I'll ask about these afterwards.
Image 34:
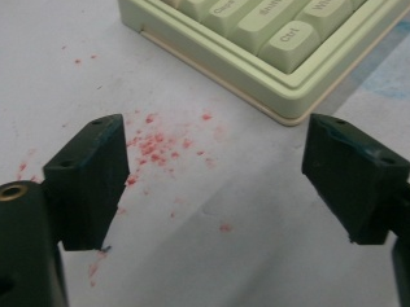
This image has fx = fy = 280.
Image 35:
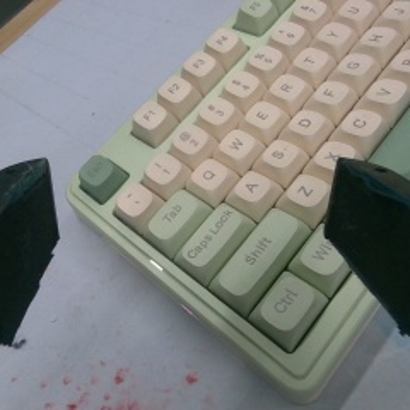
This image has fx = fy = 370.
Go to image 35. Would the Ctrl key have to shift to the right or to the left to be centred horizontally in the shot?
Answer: left
